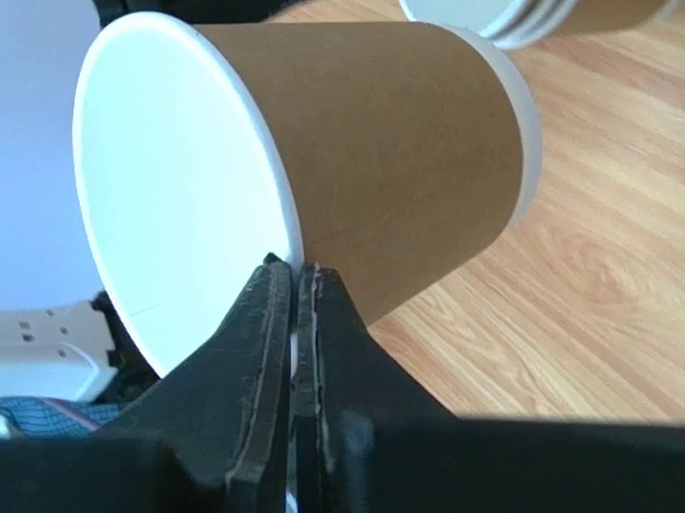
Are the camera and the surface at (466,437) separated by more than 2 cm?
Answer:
yes
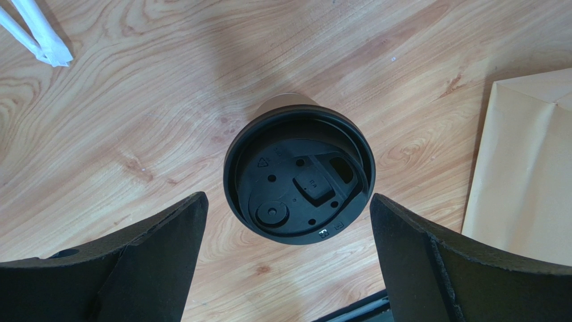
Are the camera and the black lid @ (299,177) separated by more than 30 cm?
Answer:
no
